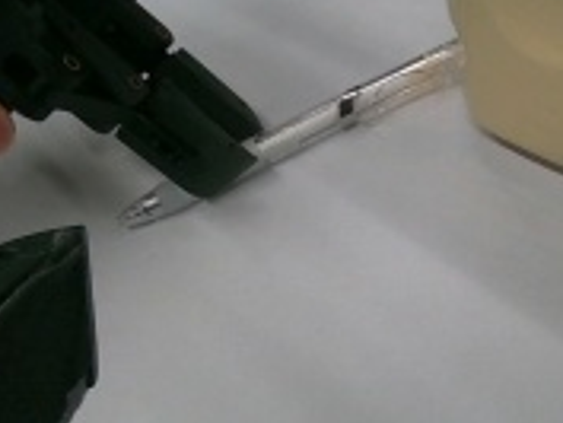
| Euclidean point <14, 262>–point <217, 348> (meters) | 0.12 |
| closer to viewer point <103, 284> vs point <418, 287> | point <418, 287> |
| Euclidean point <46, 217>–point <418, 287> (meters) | 0.15 |
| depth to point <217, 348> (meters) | 0.20 |
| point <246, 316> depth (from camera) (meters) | 0.20 |
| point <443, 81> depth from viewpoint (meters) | 0.24 |
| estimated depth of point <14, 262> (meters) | 0.08 |
